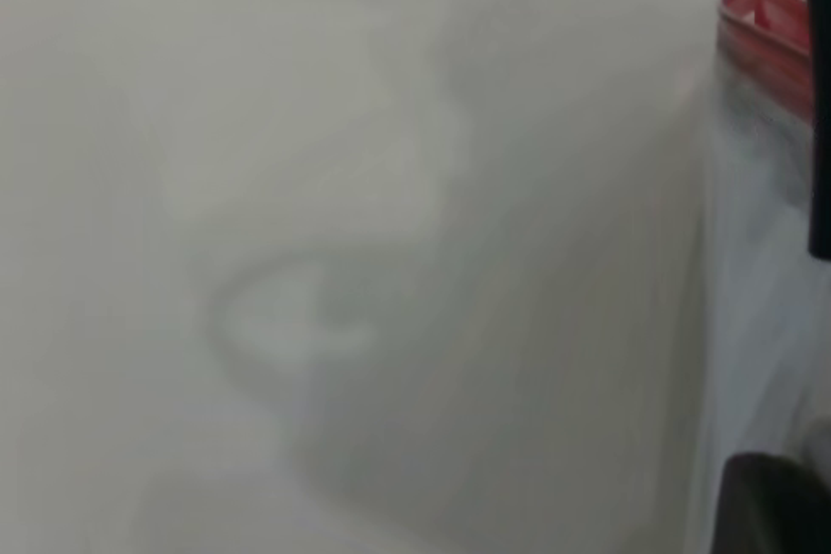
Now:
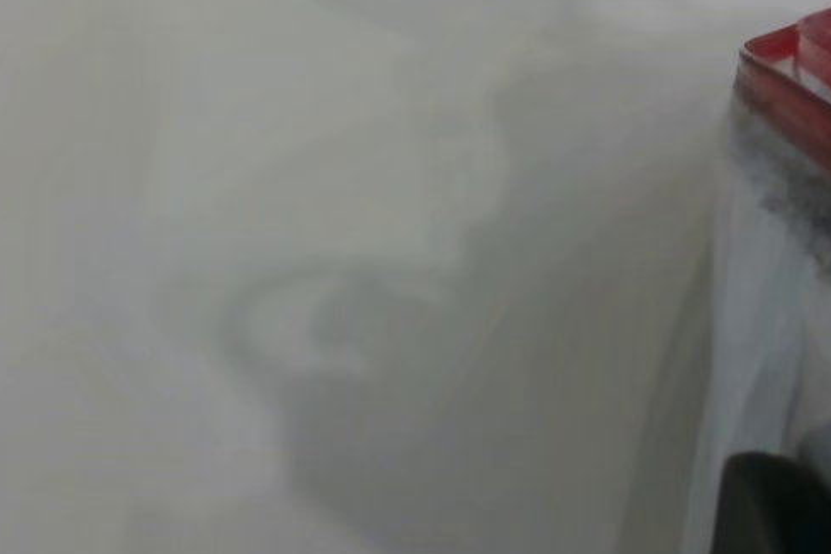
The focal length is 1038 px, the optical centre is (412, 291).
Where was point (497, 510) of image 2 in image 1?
[491, 467]
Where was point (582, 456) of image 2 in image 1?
[571, 400]
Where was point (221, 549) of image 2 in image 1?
[219, 544]
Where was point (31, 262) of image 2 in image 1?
out of view
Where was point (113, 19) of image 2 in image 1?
[48, 18]
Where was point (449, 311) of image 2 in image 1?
[422, 271]
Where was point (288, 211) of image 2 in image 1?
[248, 191]
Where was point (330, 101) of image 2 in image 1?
[278, 70]
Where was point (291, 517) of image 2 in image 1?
[285, 502]
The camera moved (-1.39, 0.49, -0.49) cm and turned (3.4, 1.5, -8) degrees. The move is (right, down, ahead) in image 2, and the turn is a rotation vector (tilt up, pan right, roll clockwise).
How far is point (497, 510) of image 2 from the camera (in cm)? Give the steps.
Match in image 1: (491, 467)
Lens distortion: small
Corrected for the turn = (491, 467) rotated by (-3.4, -1.5, 8) degrees = (435, 538)
Shift in x = 435 − 497 = -62 px
Pixels from centre = 435 − 412 = 23 px
Depth = (focal length × move right − pixels from centre × move ahead) ÷ shift = (1038 × (-1.39) − 23 × (-0.49)) ÷ (-62) = (-1442.82 − (-11.27)) ÷ (-62) = -1431.55 ÷ (-62) = 23.1 cm
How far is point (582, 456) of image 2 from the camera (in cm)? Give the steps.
Match in image 1: (571, 400)
Lens distortion: small
Corrected for the turn = (571, 400) rotated by (-3.4, -1.5, 8) degrees = (524, 481)
Shift in x = 524 − 582 = -58 px
Pixels from centre = 524 − 412 = 112 px
Depth = (focal length × move right − pixels from centre × move ahead) ÷ shift = (1038 × (-1.39) − 112 × (-0.49)) ÷ (-58) = (-1442.82 − (-54.88)) ÷ (-58) = -1387.94 ÷ (-58) = 23.9 cm
